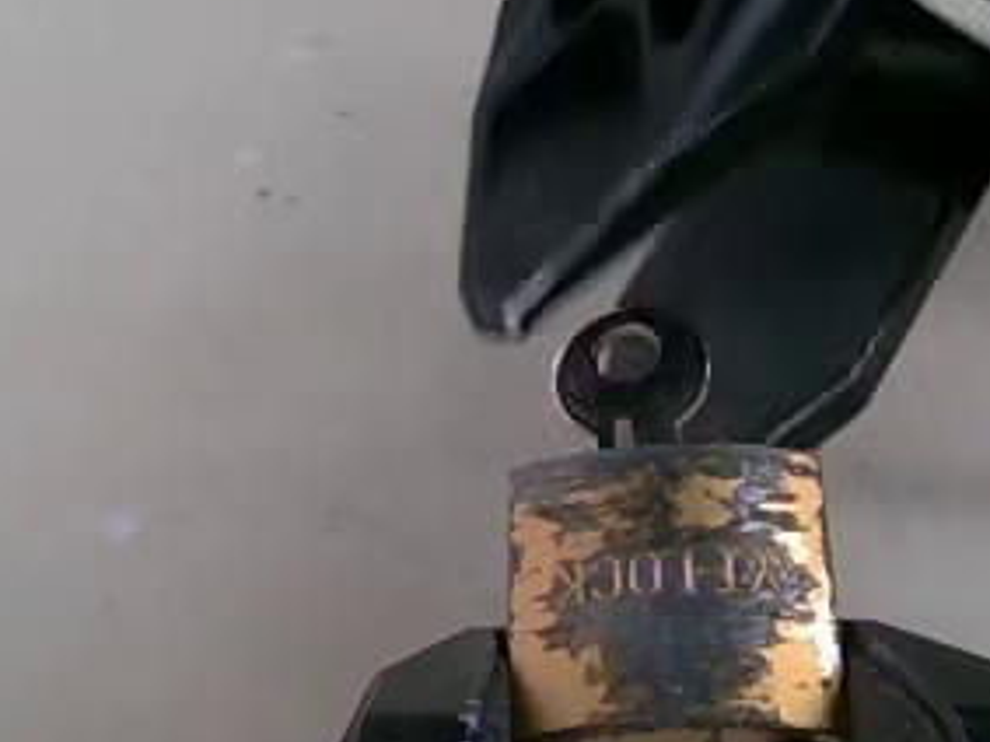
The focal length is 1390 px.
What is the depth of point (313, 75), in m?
0.275
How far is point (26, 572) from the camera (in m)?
0.196
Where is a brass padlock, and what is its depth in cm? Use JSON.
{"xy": [669, 561], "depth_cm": 9.8}
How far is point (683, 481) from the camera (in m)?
0.101
